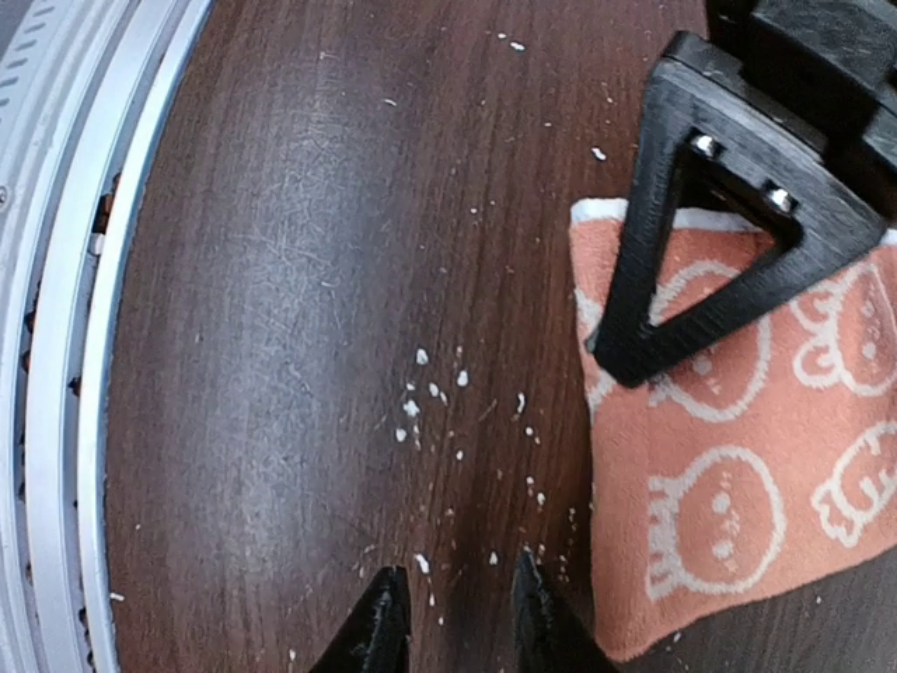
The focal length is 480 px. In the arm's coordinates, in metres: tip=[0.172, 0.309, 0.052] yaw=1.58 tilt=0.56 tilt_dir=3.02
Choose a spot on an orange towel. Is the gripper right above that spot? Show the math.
Orange towel: at (746, 468)
Spot straight below the gripper: (451, 538)
Gap right in the picture ~ 0.091 m
Gap up in the picture ~ 0.016 m
Picture right, in the arm's axes = (cos(yaw), sin(yaw)) = (cos(1.58), sin(1.58)) = (-0.009, 1.000)
Picture up, in the arm's axes = (-sin(yaw), cos(yaw)) = (-1.000, -0.009)
Move = gap right * picture right + gap up * picture up = 0.091 * (-0.009, 1.000) + 0.016 * (-1.000, -0.009) = (-0.017, 0.091) m
New position = tip + move = (0.172, 0.309) + (-0.017, 0.091) = (0.155, 0.400) m
Length of the move = sqrt((-0.017)**2 + 0.091**2) = 0.093 m
Lined up (within 0.02 m)? 0.093 >= 0.02, so no
